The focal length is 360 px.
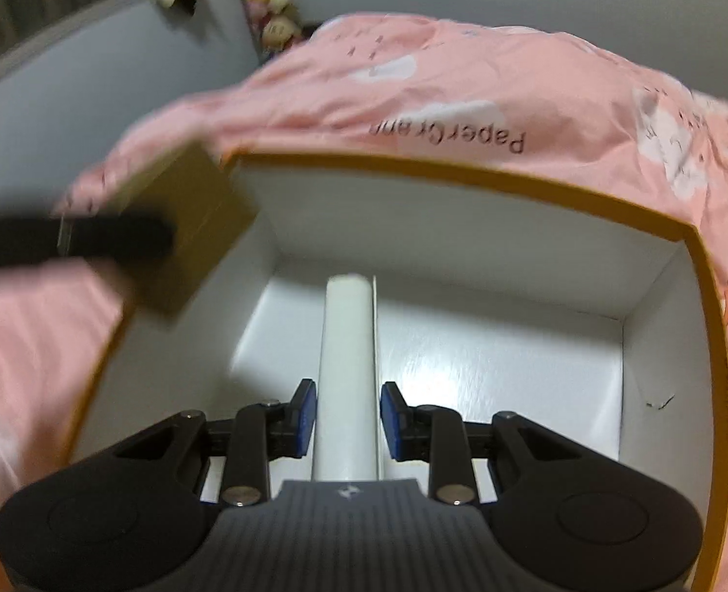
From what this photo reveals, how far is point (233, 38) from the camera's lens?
1.487 metres

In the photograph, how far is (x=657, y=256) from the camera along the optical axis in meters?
0.175

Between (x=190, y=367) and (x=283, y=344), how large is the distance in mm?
72

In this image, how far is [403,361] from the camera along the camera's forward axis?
0.253m

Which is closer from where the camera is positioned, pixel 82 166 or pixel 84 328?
pixel 84 328

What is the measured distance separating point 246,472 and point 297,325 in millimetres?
211

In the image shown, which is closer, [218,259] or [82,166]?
[218,259]

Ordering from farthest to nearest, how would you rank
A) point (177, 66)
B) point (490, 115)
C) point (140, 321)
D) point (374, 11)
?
point (374, 11) → point (177, 66) → point (490, 115) → point (140, 321)

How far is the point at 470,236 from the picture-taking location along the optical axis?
22.4cm

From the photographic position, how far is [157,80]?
117.1 cm

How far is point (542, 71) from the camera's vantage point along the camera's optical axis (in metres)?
0.342

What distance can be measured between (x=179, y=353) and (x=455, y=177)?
0.192m

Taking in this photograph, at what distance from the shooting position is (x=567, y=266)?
216 millimetres

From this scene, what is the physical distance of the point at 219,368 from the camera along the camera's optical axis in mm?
245

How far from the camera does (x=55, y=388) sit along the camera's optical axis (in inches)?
7.14

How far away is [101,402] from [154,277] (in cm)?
9.3

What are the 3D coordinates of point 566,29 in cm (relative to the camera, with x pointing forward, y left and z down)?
(119.5, -98.2, -127.4)

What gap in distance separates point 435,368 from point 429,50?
1.599 ft

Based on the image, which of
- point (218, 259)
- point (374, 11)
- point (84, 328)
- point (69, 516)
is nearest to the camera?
point (69, 516)

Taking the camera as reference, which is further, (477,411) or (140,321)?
(477,411)

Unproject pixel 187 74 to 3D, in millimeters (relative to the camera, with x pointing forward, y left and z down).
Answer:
(1315, 801, -1028)

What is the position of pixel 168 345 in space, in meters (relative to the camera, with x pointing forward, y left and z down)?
(0.192, 0.115, 0.029)

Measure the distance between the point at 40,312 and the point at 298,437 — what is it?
0.891 feet
